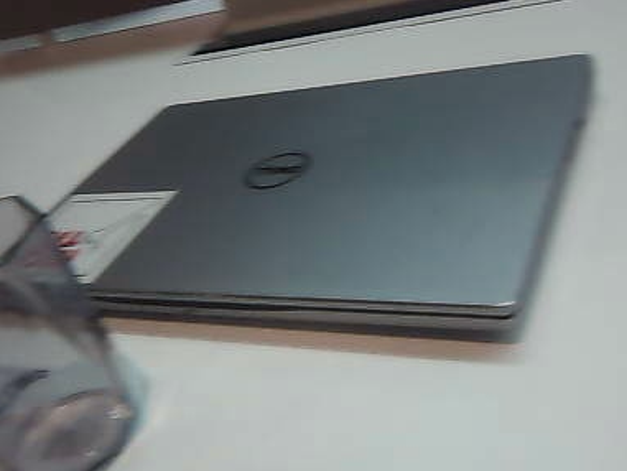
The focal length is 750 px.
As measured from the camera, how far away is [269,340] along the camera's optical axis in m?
0.344

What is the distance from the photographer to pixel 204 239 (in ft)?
1.311

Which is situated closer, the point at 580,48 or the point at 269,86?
the point at 580,48

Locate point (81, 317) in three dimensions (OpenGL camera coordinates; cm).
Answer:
(-9.1, -3.2, -29.0)

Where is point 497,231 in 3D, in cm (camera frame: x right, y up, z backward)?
(8.0, 0.2, -32.6)

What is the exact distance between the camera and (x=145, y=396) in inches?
13.25

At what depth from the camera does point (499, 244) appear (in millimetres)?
318

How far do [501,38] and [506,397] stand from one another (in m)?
0.357

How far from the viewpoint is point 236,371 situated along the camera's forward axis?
0.332m

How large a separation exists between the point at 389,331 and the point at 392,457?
2.70 inches

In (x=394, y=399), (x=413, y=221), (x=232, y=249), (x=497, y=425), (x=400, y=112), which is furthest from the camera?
(x=400, y=112)

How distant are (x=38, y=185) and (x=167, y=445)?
0.361 metres

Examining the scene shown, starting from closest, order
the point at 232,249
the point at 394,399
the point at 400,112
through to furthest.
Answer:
1. the point at 394,399
2. the point at 232,249
3. the point at 400,112

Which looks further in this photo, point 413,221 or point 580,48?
point 580,48

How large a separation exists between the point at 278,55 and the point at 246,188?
0.287 meters

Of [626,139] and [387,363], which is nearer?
[387,363]

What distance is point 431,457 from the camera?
0.260 metres

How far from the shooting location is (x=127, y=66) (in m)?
0.818

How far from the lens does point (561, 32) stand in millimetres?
536

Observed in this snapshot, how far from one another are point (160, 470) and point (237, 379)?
5.2cm

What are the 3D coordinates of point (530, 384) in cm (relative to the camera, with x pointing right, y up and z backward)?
(8.0, -5.5, -27.5)

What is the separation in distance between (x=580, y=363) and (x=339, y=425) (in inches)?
3.63

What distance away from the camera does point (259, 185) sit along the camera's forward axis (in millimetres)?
432
